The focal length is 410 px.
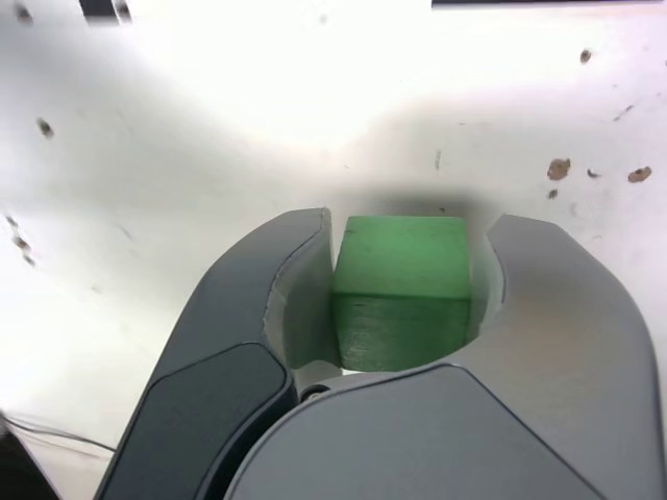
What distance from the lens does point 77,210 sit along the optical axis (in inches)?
11.89

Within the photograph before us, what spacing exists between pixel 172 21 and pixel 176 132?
0.062 m

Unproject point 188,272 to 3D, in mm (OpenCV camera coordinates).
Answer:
(-109, 17, 312)

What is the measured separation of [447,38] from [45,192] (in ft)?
0.963

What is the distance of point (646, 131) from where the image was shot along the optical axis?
0.661 feet

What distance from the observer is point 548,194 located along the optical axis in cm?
22.7

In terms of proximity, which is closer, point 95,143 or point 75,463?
point 95,143

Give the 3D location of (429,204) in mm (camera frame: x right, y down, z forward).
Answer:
(60, -28, 245)

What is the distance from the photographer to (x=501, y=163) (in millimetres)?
223

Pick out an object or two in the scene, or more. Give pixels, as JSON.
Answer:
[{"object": "green cube", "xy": [405, 293]}]

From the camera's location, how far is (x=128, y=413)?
440 mm

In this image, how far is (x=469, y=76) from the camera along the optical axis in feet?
0.670

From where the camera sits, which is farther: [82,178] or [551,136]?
[82,178]

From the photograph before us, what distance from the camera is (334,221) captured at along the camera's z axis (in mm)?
263

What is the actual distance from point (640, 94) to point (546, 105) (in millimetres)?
41

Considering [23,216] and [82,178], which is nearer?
[82,178]

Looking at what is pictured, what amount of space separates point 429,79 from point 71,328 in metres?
0.378

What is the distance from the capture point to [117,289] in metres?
0.338
